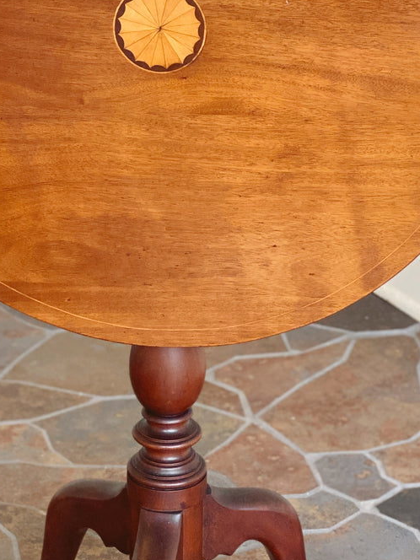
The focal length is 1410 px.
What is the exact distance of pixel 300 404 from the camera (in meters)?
2.33

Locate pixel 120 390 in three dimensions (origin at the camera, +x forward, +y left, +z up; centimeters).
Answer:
(235, 15, -18)

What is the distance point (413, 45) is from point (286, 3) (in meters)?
0.13

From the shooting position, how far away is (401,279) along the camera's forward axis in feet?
8.73

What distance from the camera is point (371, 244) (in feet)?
4.54

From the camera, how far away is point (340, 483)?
2.14m

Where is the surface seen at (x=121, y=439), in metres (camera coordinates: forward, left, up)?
(2.21, 0.14, -0.25)

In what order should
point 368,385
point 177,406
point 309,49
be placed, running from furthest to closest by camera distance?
point 368,385, point 177,406, point 309,49

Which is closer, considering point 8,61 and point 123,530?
point 8,61

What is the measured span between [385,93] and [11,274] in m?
0.41

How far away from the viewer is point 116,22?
1.33m

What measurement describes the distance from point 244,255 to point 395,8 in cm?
28

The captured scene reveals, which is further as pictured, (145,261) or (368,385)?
(368,385)

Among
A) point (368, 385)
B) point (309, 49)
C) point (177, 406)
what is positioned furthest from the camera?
point (368, 385)

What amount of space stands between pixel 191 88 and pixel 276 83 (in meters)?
0.08

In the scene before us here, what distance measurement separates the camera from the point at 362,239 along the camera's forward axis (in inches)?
54.4

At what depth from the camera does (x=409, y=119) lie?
1.34 m

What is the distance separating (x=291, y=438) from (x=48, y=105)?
39.7 inches

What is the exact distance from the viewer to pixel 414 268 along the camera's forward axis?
8.53 ft

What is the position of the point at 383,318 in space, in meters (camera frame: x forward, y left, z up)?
(2.62, -0.32, -0.07)

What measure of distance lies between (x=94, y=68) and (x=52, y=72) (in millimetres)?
41

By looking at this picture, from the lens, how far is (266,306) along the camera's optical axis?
4.59 feet
